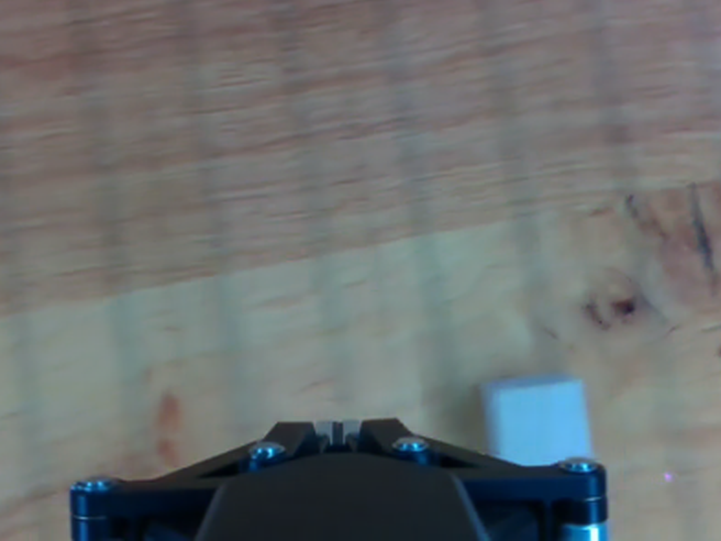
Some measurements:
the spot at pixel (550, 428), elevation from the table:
3 centimeters
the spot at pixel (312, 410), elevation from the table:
0 centimeters
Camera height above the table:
32 centimeters
